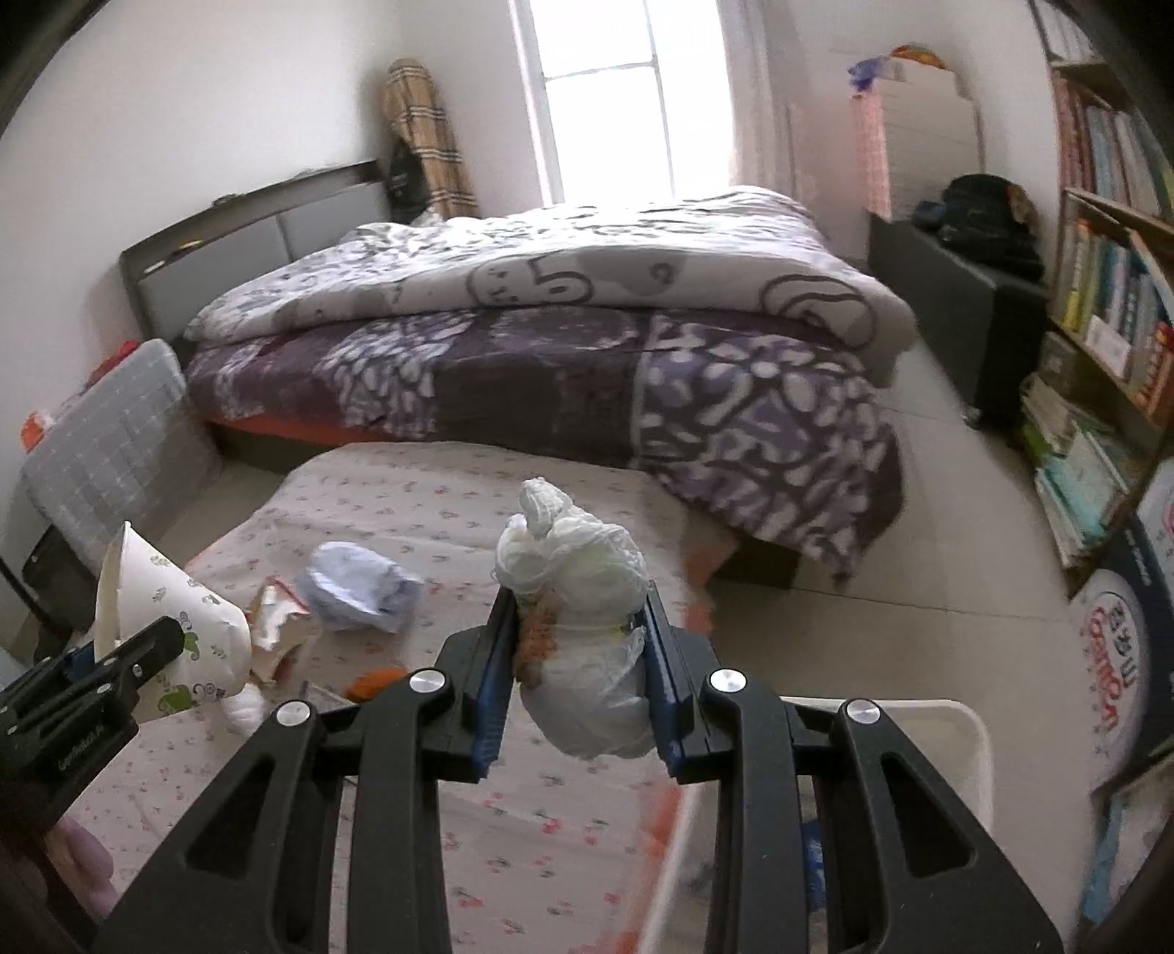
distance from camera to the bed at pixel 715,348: 17.8 inches
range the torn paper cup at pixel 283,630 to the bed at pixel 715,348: 19.7 inches
